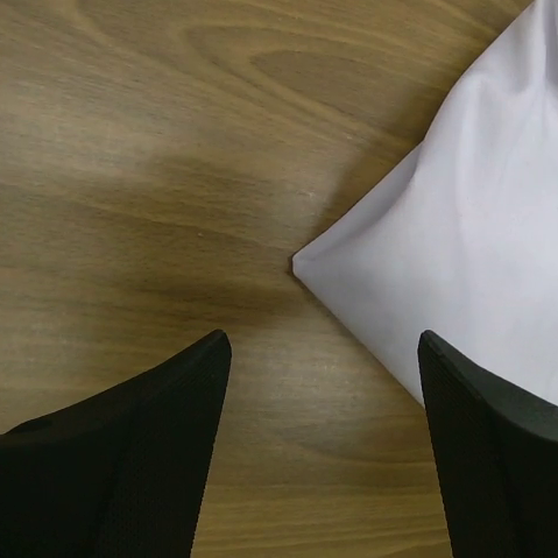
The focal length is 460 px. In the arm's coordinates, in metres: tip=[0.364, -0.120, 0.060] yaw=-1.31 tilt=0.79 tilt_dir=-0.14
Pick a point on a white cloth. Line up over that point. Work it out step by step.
White cloth: pixel (541, 232)
Going straight down, the gripper lands at: (287, 313)
Offset right in the image ≈ 0.111 m
Offset up in the image ≈ 0.032 m
Image right, in the arm's axes = (cos(yaw), sin(yaw)) = (cos(-1.31), sin(-1.31)) = (0.258, -0.966)
Image up, in the arm's axes = (-sin(yaw), cos(yaw)) = (0.966, 0.258)
Move = offset right * image right + offset up * image up = 0.111 * (0.258, -0.966) + 0.032 * (0.966, 0.258) = (0.060, -0.099) m
New position = tip + move = (0.364, -0.120) + (0.060, -0.099) = (0.424, -0.219) m
Length of the move = sqrt(0.060^2 + (-0.099)^2) = 0.116 m
Lined up before the move (within 0.02 m)? 0.116 >= 0.02, so no
